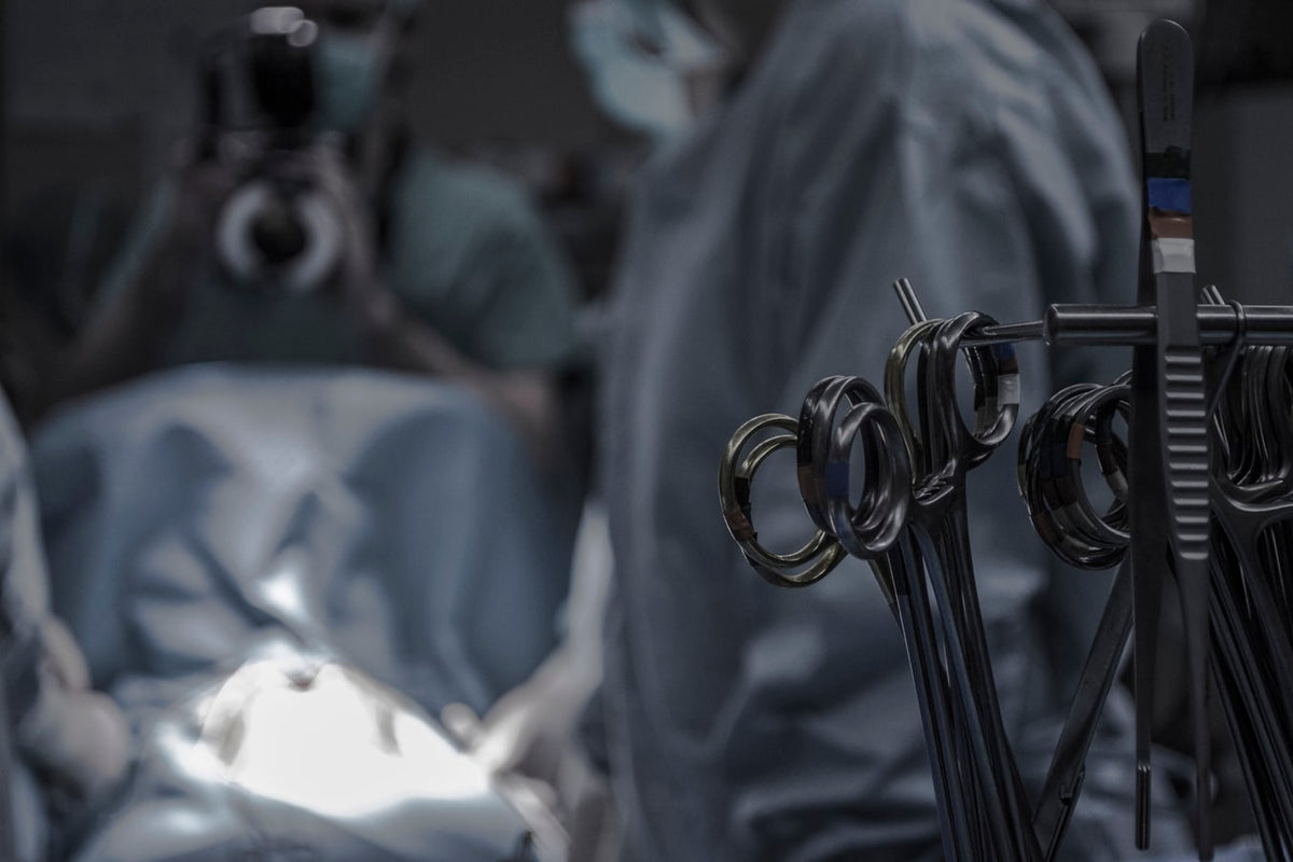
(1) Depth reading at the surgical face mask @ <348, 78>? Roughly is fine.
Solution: Close to 8 ft.
